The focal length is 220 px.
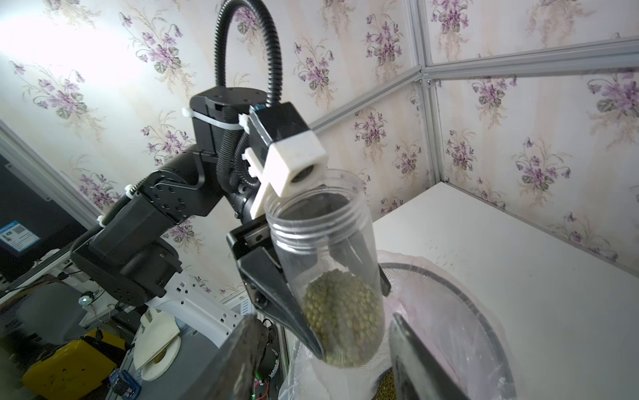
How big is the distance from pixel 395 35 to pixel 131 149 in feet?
2.55

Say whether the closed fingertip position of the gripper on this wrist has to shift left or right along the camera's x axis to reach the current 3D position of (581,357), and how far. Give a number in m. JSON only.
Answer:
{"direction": "right", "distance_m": 0.436}

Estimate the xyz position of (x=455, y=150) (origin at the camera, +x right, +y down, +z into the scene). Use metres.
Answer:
(0.457, -0.153, 0.765)

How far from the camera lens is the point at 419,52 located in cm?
67.2

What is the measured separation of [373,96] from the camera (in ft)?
2.24

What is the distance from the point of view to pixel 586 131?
0.44m

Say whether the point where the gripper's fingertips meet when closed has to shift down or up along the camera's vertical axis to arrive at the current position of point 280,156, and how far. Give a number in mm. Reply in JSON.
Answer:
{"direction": "up", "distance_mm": 72}

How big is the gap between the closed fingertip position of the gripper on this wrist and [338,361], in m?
0.07

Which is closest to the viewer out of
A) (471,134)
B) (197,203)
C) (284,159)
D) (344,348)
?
(284,159)

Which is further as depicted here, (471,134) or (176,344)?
(176,344)

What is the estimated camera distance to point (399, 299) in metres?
0.35

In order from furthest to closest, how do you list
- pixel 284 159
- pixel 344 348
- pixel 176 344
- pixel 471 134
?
1. pixel 176 344
2. pixel 471 134
3. pixel 344 348
4. pixel 284 159

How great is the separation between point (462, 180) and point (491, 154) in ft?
0.52

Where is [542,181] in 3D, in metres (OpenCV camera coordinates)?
(0.549, -0.039, 0.557)

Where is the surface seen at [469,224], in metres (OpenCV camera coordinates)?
(0.438, 0.072, 0.662)

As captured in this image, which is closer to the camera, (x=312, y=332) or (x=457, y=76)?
(x=312, y=332)

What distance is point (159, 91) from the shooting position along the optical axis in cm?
54.5

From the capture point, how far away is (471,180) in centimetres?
76.0

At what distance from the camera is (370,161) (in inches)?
31.32

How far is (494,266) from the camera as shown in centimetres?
54.4

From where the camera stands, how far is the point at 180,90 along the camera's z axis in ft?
1.82

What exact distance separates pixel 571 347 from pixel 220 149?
627mm

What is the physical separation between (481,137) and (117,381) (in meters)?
1.26

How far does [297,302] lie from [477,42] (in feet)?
2.29

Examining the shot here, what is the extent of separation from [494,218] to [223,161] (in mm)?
741

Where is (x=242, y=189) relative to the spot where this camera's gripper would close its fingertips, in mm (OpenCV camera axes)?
(-79, -59, 125)
